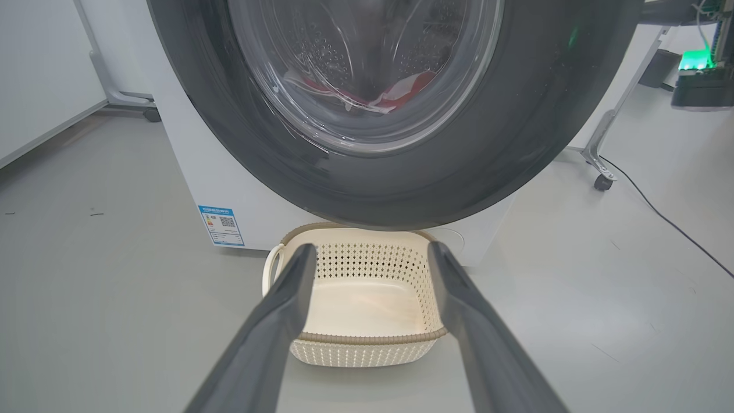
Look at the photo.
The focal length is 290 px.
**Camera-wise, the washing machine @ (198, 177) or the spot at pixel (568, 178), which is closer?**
the washing machine @ (198, 177)

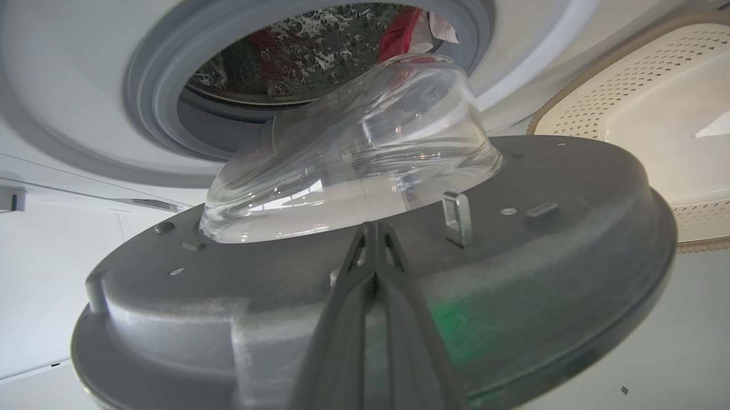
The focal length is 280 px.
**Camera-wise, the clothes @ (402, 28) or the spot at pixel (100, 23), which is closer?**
the spot at pixel (100, 23)

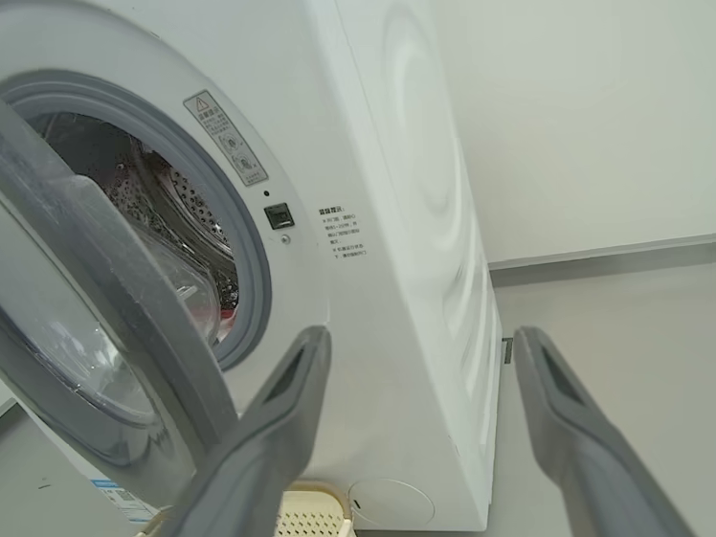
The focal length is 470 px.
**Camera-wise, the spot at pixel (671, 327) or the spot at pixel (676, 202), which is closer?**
the spot at pixel (671, 327)

